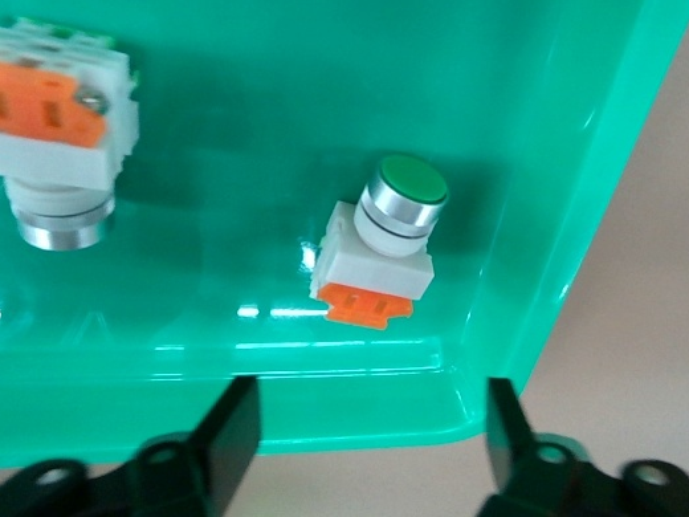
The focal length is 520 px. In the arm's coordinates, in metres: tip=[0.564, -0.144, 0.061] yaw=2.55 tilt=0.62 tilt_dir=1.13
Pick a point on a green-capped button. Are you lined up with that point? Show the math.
Green-capped button: at (379, 245)
Spot straight below the gripper: (367, 309)
Error right in the picture: about 0.005 m
Error up in the picture: about 0.028 m
Picture right, in the arm's axes = (cos(yaw), sin(yaw)) = (cos(2.55), sin(2.55)) = (-0.830, 0.558)
Picture up, in the arm's axes = (-sin(yaw), cos(yaw)) = (-0.558, -0.830)
Move = error right * picture right + error up * picture up = 0.005 * (-0.830, 0.558) + 0.028 * (-0.558, -0.830) = (-0.020, -0.020) m
Target = tip + move = (0.564, -0.144) + (-0.020, -0.020) = (0.544, -0.164) m
Distance to move = sqrt((-0.020)^2 + (-0.020)^2) = 0.028 m
Lined up (within 0.02 m)? 0.028 >= 0.02, so no
